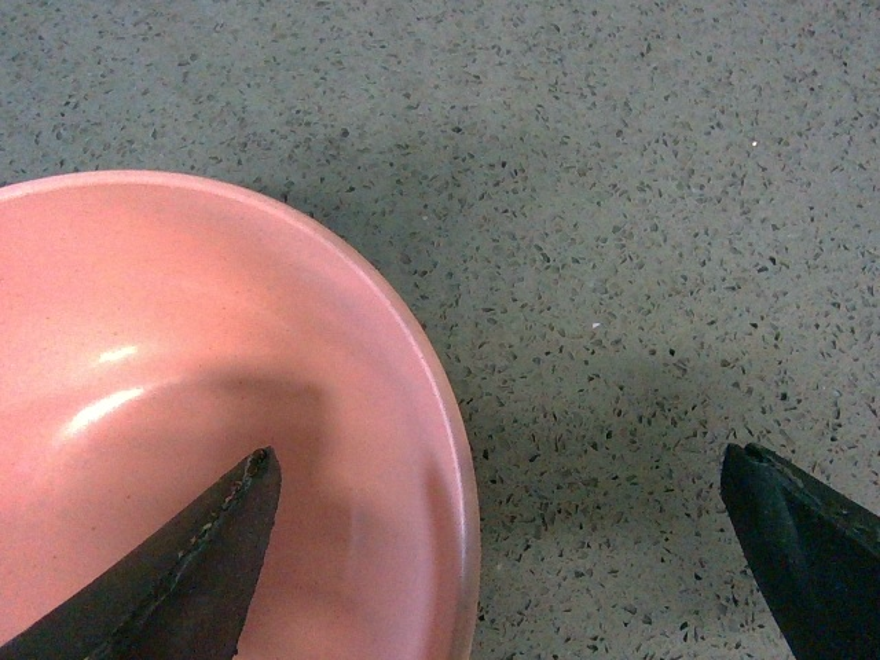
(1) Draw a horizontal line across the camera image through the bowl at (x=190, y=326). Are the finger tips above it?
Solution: No.
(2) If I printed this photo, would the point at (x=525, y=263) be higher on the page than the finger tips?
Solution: Yes.
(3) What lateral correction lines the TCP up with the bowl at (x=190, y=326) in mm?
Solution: Close to 71 millimeters left.
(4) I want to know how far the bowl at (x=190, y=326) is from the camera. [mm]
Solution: 137 millimeters or so.
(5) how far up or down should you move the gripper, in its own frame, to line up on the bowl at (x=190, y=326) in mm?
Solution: That's 3 millimeters up, gripper frame.
